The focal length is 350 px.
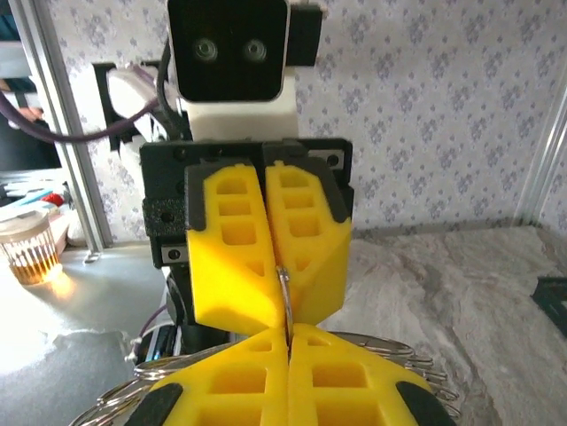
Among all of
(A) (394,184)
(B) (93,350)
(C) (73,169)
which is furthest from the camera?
(A) (394,184)

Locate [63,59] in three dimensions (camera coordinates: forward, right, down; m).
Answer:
(0.608, -0.393, -0.274)

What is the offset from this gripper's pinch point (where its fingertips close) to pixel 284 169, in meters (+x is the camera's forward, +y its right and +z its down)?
(0.042, -0.001, -0.053)

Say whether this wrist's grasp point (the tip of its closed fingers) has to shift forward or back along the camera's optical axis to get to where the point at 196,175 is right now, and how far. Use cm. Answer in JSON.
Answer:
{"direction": "forward", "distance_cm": 3.4}

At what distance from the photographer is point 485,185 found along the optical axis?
826mm

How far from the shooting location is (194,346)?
467 millimetres

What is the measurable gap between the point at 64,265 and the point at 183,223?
0.673 meters

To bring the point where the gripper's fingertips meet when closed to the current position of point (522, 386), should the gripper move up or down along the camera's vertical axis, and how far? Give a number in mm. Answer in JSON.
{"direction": "down", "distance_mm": 190}

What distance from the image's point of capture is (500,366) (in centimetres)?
47.4

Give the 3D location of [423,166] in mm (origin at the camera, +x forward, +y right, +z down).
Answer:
(781, 315, -106)

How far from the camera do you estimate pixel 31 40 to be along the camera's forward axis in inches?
22.46

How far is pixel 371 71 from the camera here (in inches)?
26.45

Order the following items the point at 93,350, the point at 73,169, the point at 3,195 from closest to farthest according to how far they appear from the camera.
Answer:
the point at 93,350, the point at 73,169, the point at 3,195

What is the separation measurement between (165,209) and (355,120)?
62.0 centimetres

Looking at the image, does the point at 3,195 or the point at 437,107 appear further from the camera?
the point at 3,195

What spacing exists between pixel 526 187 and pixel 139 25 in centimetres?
91.7

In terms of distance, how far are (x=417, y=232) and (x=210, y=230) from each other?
2.752 feet

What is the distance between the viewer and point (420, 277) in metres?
0.651

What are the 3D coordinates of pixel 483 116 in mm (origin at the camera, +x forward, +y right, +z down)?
(743, 430, -209)

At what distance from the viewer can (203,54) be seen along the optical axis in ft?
0.423

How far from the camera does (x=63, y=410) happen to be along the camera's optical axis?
1.396 ft

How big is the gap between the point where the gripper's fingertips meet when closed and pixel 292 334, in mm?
10

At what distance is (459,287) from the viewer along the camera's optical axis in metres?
0.624

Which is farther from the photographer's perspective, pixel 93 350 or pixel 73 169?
pixel 73 169

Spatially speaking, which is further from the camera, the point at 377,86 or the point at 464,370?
the point at 377,86

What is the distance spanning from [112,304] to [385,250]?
535 mm
